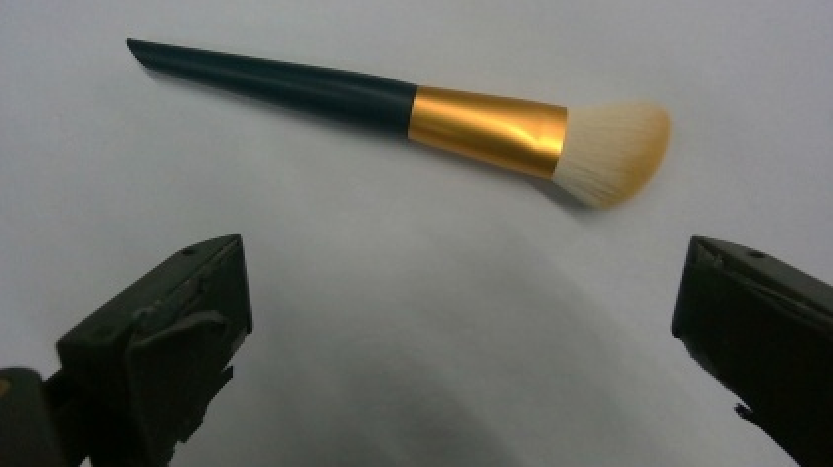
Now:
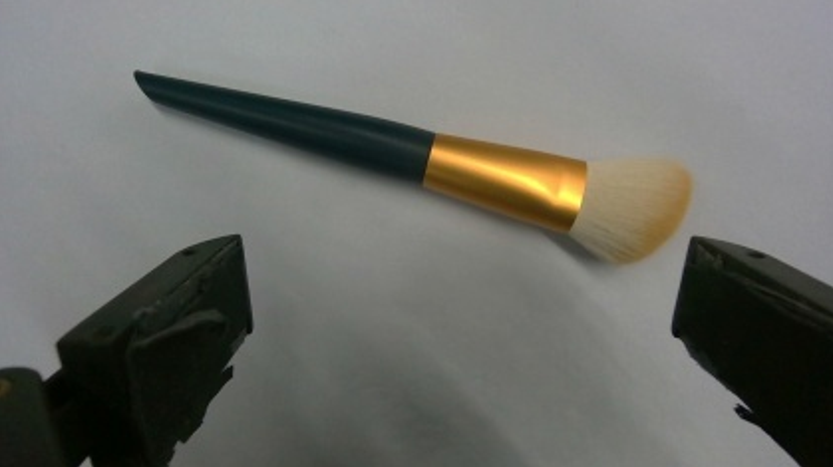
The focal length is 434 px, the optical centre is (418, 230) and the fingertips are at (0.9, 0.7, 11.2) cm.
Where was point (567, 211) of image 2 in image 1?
[549, 156]
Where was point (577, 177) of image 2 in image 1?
[557, 123]
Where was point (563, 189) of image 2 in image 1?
[544, 135]
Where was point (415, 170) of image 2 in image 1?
[399, 123]
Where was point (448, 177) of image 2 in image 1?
[432, 127]
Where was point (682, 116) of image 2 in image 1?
[660, 63]
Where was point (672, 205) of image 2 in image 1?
[652, 143]
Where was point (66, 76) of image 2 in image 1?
[62, 47]
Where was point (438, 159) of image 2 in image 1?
[422, 110]
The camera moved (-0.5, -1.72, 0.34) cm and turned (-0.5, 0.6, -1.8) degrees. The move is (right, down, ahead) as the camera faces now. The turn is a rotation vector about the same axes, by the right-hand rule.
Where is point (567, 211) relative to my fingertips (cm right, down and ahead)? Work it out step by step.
Same point in image 1: (549, 156)
Lens distortion: small
Without the rotation = (549, 156) rotated by (0.5, -0.6, 1.8) degrees = (547, 156)
Disparity in y = 156 - 211 = -55 px
Pixels from centre = 156 - 230 = -74 px
Depth = (focal length * move down - pixels from centre * move ahead) / disparity = (434 * (-1.72) - (-74) * 0.34) / (-55) = (-746.48 - (-25.16)) / (-55) = -721.32 / (-55) = 13.1 cm
Right of the camera = (x - centre x) * depth / focal length = (567 - 418) * 13.1 / 434 = 4.5 cm
Down from the camera = (y - centre y) * depth / focal length = (211 - 230) * 13.1 / 434 = -0.6 cm
From the fingertips = (right, down, depth) - fingertips = (4.5, -0.6, 13.1) - (0.9, 0.7, 11.2) = (3.6, -1.3, 1.9) cm
Between the fingers? no
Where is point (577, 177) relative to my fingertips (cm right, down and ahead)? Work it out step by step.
Same point in image 1: (557, 123)
Lens distortion: small
Without the rotation = (557, 123) rotated by (0.5, -0.6, 1.8) degrees = (556, 124)
Disparity in y = 124 - 177 = -53 px
Pixels from centre = 124 - 230 = -106 px
Depth = (focal length * move down - pixels from centre * move ahead) / disparity = (434 * (-1.72) - (-106) * 0.34) / (-53) = (-746.48 - (-36.04)) / (-53) = -710.44 / (-53) = 13.4 cm
Right of the camera = (x - centre x) * depth / focal length = (577 - 418) * 13.4 / 434 = 4.9 cm
Down from the camera = (y - centre y) * depth / focal length = (177 - 230) * 13.4 / 434 = -1.6 cm
From the fingertips = (right, down, depth) - fingertips = (4.9, -1.6, 13.4) - (0.9, 0.7, 11.2) = (4.0, -2.3, 2.2) cm
Between the fingers? no
